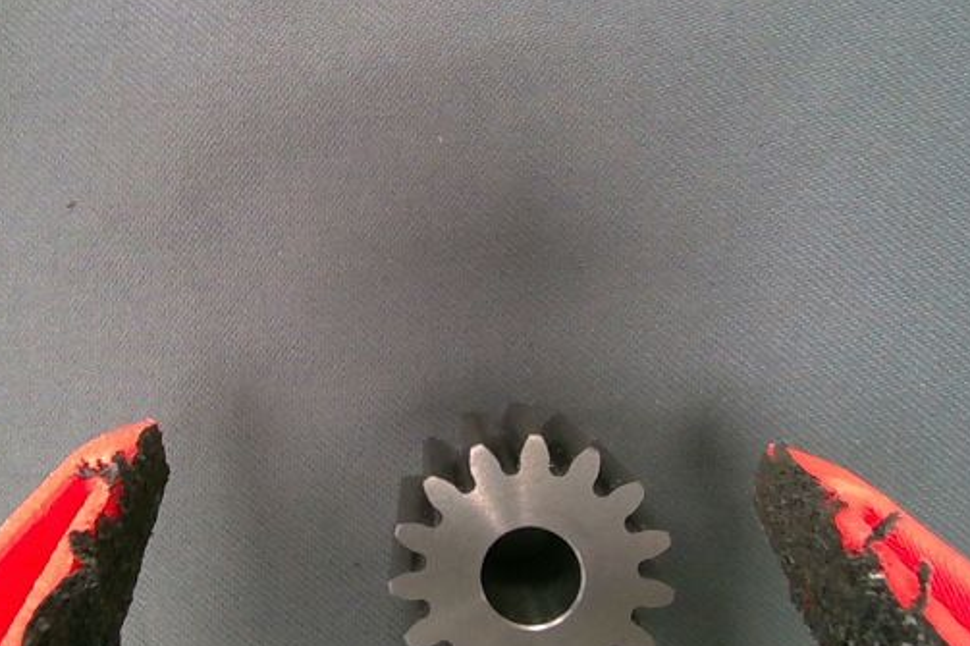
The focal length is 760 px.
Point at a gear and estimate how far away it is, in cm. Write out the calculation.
Pixel: (529, 583)
Endpoints: (418, 569), (645, 577)
Size in pixels = √((645 − 418)² + (577 − 569)²) = 227 px
True size ≈ 3.4 cm
Distance from the camera = focal length × true size / size in pixels = 760 × 3.4 / 227 = 11.4 cm
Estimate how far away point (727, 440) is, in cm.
13.8
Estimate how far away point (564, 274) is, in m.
0.137
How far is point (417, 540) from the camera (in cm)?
11.5
